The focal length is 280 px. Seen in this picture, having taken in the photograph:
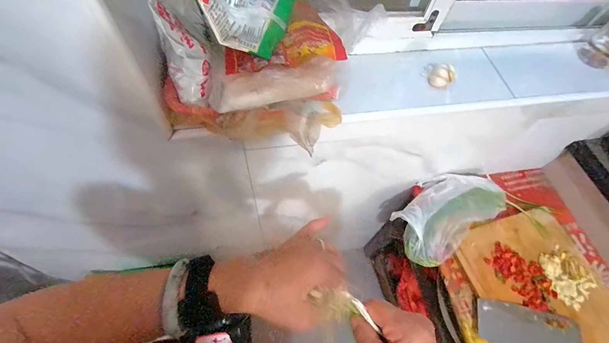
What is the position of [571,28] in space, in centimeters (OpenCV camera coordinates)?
(61.0, -32.6, 64.1)

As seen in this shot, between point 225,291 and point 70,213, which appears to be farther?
point 70,213

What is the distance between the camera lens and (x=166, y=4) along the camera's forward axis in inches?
13.19

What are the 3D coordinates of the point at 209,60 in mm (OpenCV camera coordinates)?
(-130, -151, 381)

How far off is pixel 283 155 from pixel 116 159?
48.2cm

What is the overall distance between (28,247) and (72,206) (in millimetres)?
161

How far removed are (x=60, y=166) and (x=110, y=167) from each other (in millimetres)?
99

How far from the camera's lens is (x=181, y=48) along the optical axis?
335 millimetres

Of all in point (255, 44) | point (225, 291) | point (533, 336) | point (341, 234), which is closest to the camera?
point (225, 291)

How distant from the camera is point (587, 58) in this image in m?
0.596

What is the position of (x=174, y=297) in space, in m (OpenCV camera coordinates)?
(-0.121, 0.118, 0.262)

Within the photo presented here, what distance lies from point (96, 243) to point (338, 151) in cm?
78.8

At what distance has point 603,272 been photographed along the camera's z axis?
2.216 feet

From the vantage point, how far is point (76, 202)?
29.10 inches

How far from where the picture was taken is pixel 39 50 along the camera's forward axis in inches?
16.38

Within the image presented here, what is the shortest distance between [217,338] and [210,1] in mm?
365

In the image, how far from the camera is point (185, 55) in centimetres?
33.8

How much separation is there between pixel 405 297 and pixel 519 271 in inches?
14.65

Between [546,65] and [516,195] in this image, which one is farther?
[516,195]

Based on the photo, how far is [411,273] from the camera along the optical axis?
0.920m

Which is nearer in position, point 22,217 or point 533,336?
point 533,336

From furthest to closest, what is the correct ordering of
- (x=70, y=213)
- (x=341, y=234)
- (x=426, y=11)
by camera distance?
1. (x=341, y=234)
2. (x=70, y=213)
3. (x=426, y=11)

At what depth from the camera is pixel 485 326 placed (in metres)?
0.598
